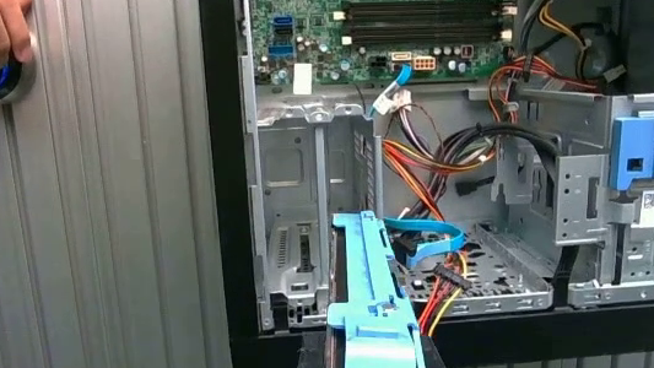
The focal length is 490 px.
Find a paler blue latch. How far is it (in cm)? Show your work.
Position in the image: (383, 352)
Edge pixels: (344, 338), (419, 329)
Span in the image = √((419 − 344)² + (338 − 329)²) = 76 px
True span ≈ 2.0 cm
Distance = focal length × true span / span in the image = 490 × 2.0 / 76 = 12.9 cm
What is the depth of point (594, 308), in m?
0.32
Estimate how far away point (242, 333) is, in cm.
30.3
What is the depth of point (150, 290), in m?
0.48
